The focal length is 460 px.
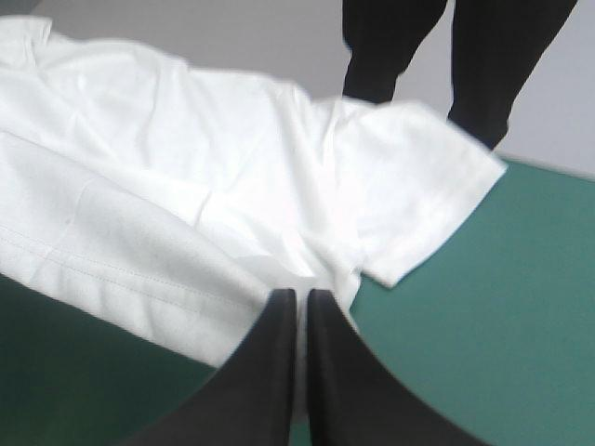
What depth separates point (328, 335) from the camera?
0.093 m

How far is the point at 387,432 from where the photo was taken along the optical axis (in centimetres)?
6.2

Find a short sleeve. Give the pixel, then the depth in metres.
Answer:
(423, 186), 0.413 metres

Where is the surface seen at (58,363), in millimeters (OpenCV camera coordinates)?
(-180, 123, 351)

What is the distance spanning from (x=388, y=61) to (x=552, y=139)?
1.968 feet

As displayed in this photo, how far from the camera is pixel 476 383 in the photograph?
32.8 centimetres

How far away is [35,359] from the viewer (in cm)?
35.3

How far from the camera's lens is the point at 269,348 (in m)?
0.088

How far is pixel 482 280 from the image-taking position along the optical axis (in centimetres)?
37.0

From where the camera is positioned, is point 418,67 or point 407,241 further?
point 418,67

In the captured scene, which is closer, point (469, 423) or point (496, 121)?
point (469, 423)

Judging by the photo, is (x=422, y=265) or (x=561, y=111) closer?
(x=422, y=265)

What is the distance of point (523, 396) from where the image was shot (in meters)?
0.322

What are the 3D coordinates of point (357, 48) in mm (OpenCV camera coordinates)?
(118, -296, 894)

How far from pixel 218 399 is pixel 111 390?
12.35 inches

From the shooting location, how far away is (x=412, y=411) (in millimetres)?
68

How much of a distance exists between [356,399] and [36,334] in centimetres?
36.8

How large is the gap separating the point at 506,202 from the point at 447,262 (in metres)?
0.084
